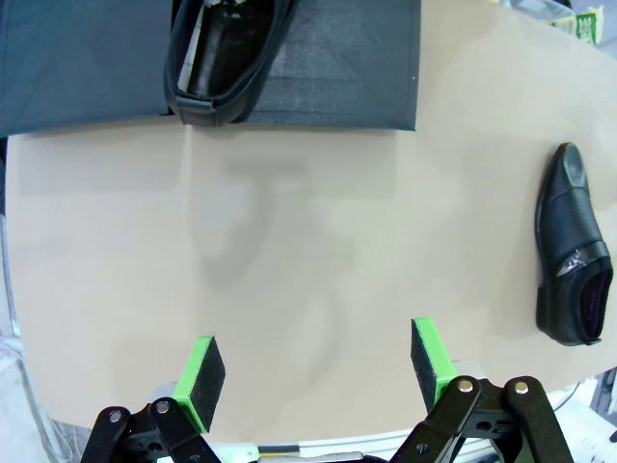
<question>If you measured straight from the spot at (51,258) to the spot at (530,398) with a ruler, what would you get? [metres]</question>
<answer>0.454 metres</answer>
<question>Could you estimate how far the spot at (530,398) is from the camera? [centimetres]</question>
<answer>7.9 centimetres</answer>
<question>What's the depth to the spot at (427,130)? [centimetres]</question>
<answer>37.4 centimetres</answer>
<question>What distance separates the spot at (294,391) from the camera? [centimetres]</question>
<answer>39.0 centimetres</answer>
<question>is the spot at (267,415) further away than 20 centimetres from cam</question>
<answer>yes</answer>
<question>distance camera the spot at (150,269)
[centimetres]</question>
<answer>35.5 centimetres</answer>
